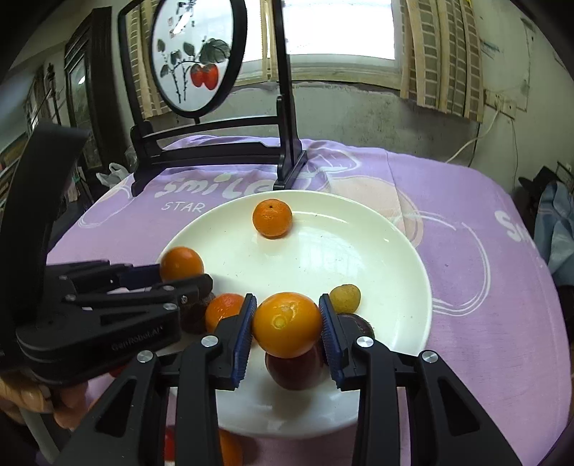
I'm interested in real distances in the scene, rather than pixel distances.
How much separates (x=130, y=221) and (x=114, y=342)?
0.333 m

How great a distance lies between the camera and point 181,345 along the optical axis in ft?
0.515

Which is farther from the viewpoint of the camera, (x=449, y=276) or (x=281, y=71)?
(x=281, y=71)

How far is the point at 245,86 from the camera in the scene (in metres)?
0.799

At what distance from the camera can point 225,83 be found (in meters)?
0.239

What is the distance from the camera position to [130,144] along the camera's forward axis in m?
1.150

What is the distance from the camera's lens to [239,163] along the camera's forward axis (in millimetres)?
366

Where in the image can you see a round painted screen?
(196, 54)

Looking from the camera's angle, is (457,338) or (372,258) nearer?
(457,338)

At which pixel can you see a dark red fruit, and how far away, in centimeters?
[294,371], 11.9 centimeters

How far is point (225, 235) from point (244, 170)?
18.3 centimetres

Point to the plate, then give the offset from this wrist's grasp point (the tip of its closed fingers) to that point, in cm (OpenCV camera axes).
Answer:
(377,251), offset (9.0, -2.9, 8.5)

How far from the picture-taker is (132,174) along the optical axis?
0.453m

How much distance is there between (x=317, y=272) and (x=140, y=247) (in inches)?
9.62

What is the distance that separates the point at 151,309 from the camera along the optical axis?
0.282ft

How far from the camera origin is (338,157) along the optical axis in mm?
388

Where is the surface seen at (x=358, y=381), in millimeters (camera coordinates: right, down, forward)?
(24, 46, 62)

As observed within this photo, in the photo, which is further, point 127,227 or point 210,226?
point 127,227

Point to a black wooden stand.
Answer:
(215, 143)

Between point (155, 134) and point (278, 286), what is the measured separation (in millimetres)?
414

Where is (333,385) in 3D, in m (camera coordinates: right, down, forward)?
(0.032, 0.100, 0.132)
